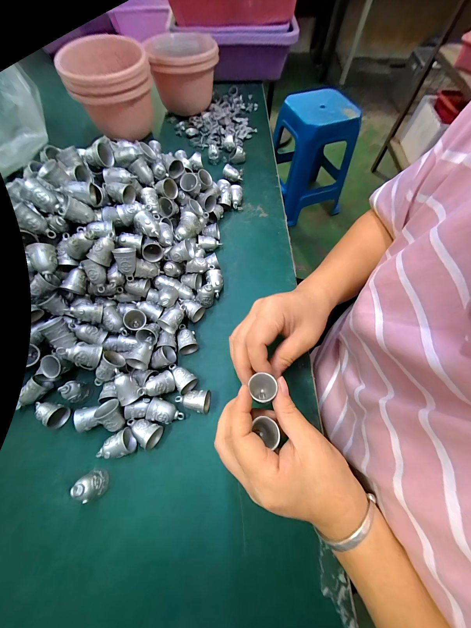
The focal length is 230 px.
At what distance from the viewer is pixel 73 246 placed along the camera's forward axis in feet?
0.820

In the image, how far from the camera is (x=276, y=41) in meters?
0.478

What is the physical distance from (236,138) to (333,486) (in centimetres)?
57.6

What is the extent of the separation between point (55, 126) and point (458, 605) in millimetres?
948

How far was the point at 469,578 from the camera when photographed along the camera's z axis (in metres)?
0.117

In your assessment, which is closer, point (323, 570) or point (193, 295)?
point (323, 570)

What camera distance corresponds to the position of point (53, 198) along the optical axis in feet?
0.794

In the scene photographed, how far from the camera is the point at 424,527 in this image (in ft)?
0.453

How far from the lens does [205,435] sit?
247 millimetres

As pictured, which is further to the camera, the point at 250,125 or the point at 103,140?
the point at 250,125

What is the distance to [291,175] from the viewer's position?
1.059m

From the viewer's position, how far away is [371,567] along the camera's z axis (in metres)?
0.153

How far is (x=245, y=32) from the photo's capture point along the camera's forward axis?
0.469m

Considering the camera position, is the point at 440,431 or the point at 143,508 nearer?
the point at 440,431

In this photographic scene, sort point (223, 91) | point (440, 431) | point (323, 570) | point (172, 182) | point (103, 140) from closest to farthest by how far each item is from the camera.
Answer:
point (440, 431)
point (323, 570)
point (172, 182)
point (103, 140)
point (223, 91)

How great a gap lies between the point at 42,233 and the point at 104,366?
0.531 ft

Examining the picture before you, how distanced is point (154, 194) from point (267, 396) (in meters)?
0.283

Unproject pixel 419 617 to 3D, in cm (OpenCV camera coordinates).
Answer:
(11.6, 19.0, 14.3)

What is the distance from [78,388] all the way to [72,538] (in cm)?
13.5

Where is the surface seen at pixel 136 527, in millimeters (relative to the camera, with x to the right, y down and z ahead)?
(-94, 203, 216)

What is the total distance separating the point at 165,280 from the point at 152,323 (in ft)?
0.197

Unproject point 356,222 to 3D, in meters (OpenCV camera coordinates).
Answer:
(0.163, -0.123, 0.307)

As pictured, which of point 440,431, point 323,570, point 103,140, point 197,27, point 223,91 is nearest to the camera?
point 440,431
